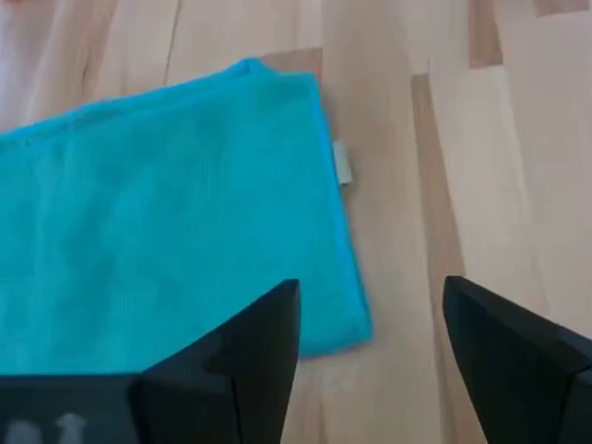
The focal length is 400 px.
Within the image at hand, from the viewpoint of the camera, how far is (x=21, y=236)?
0.211 m

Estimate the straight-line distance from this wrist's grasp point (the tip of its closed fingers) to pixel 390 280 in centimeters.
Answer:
6.0

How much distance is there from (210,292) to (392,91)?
13.0cm

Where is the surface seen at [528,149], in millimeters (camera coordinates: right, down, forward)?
(105, -33, 171)

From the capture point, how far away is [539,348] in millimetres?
61

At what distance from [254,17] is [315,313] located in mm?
174

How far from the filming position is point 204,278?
0.589ft

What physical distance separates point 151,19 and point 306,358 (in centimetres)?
22.0

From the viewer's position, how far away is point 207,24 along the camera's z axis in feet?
0.787

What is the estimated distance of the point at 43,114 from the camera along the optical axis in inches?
9.56

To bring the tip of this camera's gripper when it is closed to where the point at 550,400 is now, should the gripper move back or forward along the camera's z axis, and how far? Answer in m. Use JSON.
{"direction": "back", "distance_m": 0.051}

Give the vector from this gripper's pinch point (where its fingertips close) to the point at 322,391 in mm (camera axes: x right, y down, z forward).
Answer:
(-10, 46, 47)

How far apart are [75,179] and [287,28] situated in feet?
0.456

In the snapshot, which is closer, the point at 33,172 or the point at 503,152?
the point at 503,152

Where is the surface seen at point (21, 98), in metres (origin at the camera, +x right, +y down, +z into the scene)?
(-0.162, -0.074, 0.252)

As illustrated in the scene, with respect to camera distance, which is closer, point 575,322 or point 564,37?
point 575,322

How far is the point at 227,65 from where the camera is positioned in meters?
0.225

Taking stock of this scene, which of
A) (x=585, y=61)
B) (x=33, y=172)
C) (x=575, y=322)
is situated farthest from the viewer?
(x=33, y=172)

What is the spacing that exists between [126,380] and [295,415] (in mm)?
133

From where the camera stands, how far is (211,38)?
0.235m

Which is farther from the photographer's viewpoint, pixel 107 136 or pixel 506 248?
pixel 107 136

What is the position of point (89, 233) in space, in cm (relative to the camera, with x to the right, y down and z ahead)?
(-9.9, 0.6, 20.2)

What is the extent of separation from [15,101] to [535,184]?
28.9 cm

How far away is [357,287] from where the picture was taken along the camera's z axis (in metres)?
0.162

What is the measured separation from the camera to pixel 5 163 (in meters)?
0.232

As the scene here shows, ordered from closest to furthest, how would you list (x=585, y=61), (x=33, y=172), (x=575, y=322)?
(x=575, y=322) < (x=585, y=61) < (x=33, y=172)

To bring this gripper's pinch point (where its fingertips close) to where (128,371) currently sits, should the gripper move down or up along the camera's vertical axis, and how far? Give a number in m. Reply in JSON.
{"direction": "down", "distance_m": 0.044}
